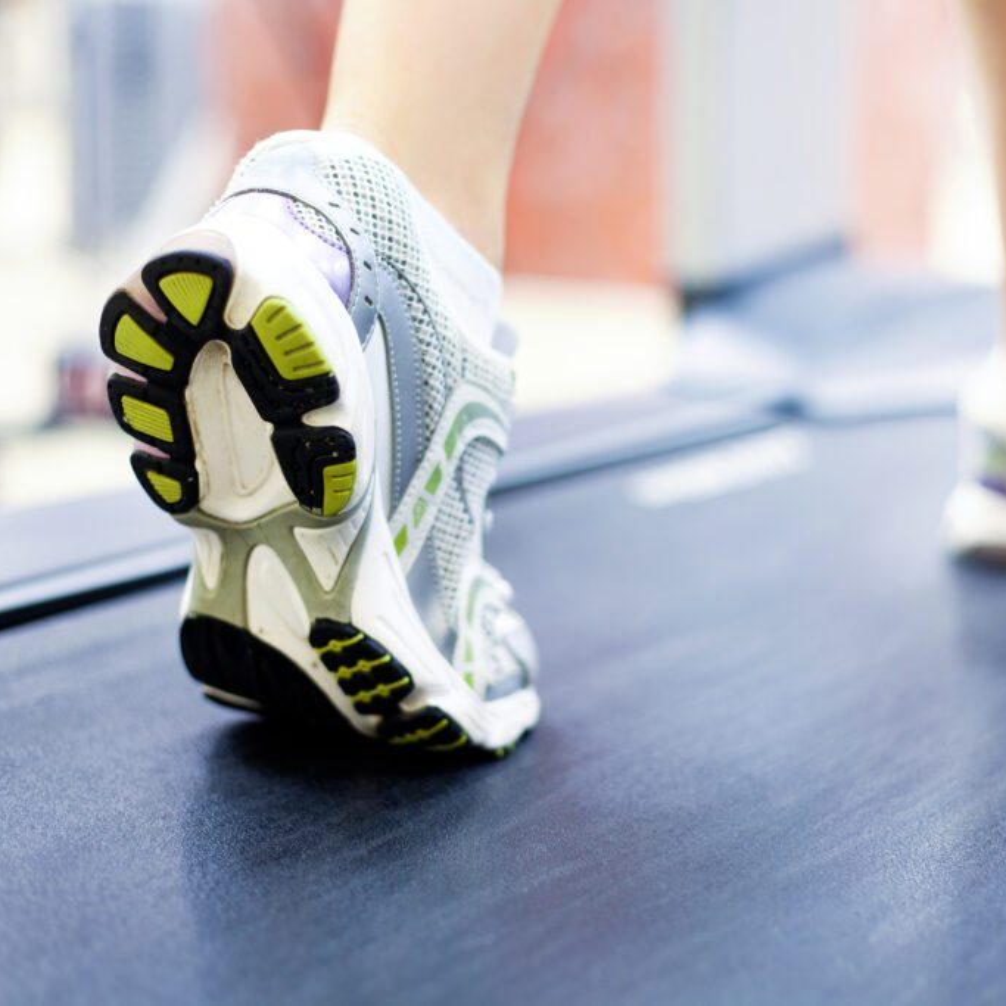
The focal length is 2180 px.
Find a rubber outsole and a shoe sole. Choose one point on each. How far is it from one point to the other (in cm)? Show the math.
Rubber outsole: at (298, 460), depth ≈ 62.6 cm
Shoe sole: at (276, 507), depth ≈ 64.6 cm
Gap in the image plane ≈ 1.6 cm
Depth gap = 64.6 − 62.6 = 2.0 cm
Straight-line distance = √(gap in the image plane² + depth gap²) = √(1.6² + 2.0²) = 2.6 cm
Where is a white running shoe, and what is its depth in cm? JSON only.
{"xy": [330, 449], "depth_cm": 62.3}
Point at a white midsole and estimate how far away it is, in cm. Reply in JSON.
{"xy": [295, 538], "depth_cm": 65.3}
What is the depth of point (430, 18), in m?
0.66
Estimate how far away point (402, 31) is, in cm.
66.4
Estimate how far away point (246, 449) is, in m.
0.64
